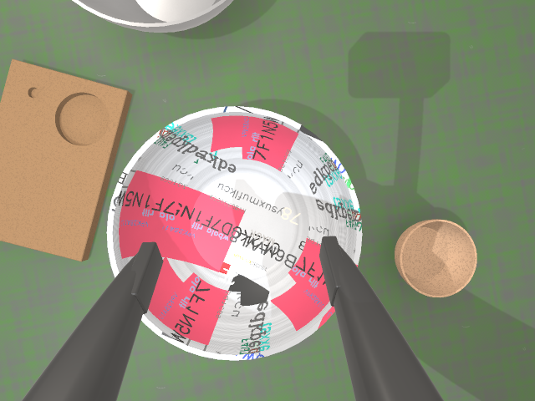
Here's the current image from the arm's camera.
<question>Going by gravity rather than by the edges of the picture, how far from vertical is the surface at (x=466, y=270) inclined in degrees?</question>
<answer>8</answer>
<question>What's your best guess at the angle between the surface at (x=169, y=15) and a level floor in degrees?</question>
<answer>0</answer>
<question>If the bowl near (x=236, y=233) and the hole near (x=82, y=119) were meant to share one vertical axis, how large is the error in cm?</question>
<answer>15</answer>
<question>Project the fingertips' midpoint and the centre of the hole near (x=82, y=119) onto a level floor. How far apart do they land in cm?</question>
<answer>16</answer>
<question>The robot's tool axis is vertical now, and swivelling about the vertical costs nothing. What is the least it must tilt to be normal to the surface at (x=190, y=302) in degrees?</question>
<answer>59</answer>
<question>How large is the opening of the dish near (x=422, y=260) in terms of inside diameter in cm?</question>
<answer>6</answer>
